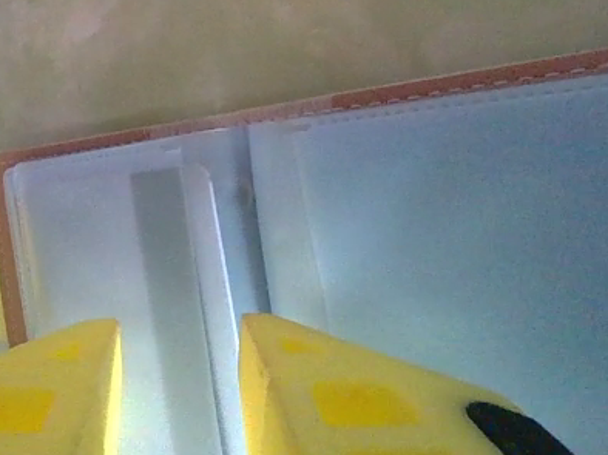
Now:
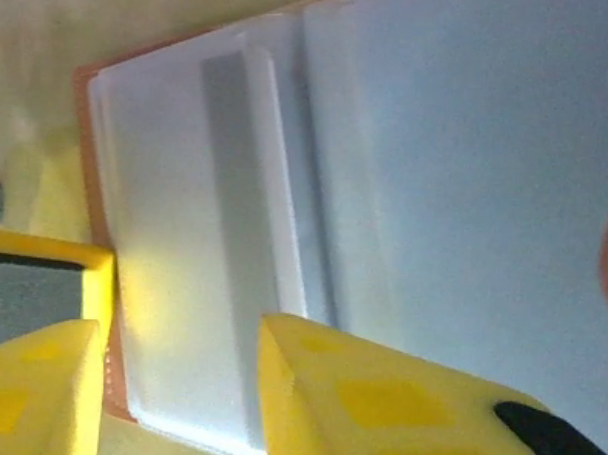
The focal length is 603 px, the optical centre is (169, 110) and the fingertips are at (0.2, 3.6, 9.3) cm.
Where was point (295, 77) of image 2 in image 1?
[239, 201]
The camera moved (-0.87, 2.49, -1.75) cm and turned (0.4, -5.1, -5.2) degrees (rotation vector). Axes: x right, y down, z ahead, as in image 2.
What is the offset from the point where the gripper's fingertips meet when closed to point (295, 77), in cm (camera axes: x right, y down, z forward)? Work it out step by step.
Same point in image 1: (239, 201)
Lens distortion: small
Corrected for the turn = (239, 201) rotated by (-0.4, 5.1, 5.2) degrees = (285, 215)
Disparity in y = 215 - 77 = 138 px
Pixels from centre = 215 - 110 = 105 px
Depth = (focal length * move down - pixels from centre * move ahead) / disparity = (603 * 2.49 - 105 * (-1.75)) / 138 = (1501.47 - (-183.75)) / 138 = 1685.22 / 138 = 12.2 cm
Right of the camera = (x - centre x) * depth / focal length = (295 - 169) * 12.2 / 603 = 2.5 cm
Down from the camera = (y - centre y) * depth / focal length = (77 - 110) * 12.2 / 603 = -0.7 cm
Offset = (right, down, depth) - fingertips = (2.5, -0.7, 12.2) - (0.2, 3.6, 9.3) = (2.3, -4.3, 2.9) cm
If I closed now, would that point be between the fingertips? no
